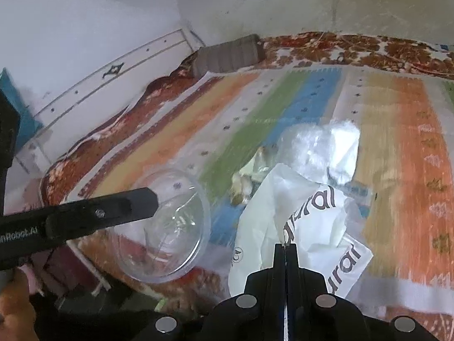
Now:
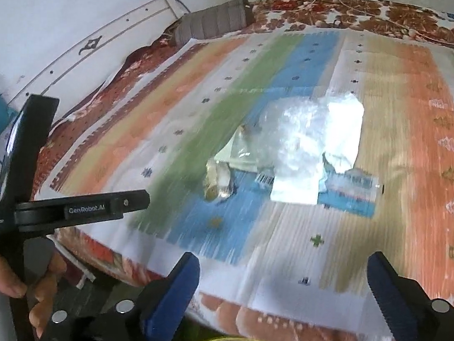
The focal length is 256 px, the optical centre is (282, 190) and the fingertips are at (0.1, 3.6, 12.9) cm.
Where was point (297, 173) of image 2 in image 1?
[307, 182]
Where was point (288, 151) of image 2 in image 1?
[300, 164]
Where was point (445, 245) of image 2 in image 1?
[429, 238]
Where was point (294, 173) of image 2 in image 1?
[305, 181]
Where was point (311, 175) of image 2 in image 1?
[318, 184]
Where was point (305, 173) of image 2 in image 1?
[313, 182]
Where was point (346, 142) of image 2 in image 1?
[346, 161]
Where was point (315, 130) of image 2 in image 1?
[321, 149]
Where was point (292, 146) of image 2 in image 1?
[303, 161]
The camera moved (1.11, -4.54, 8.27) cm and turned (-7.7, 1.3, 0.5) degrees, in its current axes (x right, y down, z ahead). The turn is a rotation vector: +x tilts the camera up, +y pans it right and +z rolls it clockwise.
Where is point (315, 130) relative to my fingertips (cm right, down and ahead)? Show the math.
Match in image 1: (321, 149)
Lens distortion: small
Without the rotation = (321, 149) rotated by (7.7, -1.3, -0.5) degrees = (316, 113)
Disparity in y = 113 - 130 = -17 px
Pixels from centre = 113 - 190 = -77 px
Depth = (focal length * move down - pixels from centre * move ahead) / disparity = (256 * (-4.54) - (-77) * 8.27) / (-17) = (-1162.24 - (-636.79)) / (-17) = -525.45 / (-17) = 30.9 cm
Right of the camera ≈ 4.1 cm
Down from the camera ≈ -7.3 cm
Offset = (right, down, depth) - fingertips = (4.1, -7.3, 30.9) - (0.1, 3.6, 12.9) = (4.0, -10.9, 18.0) cm
Between the fingers? no
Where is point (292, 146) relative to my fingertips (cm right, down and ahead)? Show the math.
Match in image 1: (303, 161)
Lens distortion: small
Without the rotation = (303, 161) rotated by (7.7, -1.3, -0.5) degrees = (297, 125)
Disparity in y = 125 - 146 = -21 px
Pixels from centre = 125 - 190 = -65 px
Depth = (focal length * move down - pixels from centre * move ahead) / disparity = (256 * (-4.54) - (-65) * 8.27) / (-21) = (-1162.24 - (-537.55)) / (-21) = -624.69 / (-21) = 29.7 cm
Right of the camera = (x - centre x) * depth / focal length = (292 - 282) * 29.7 / 256 = 1.2 cm
Down from the camera = (y - centre y) * depth / focal length = (146 - 190) * 29.7 / 256 = -5.1 cm
Offset = (right, down, depth) - fingertips = (1.2, -5.1, 29.7) - (0.1, 3.6, 12.9) = (1.1, -8.7, 16.8) cm
Between the fingers? no
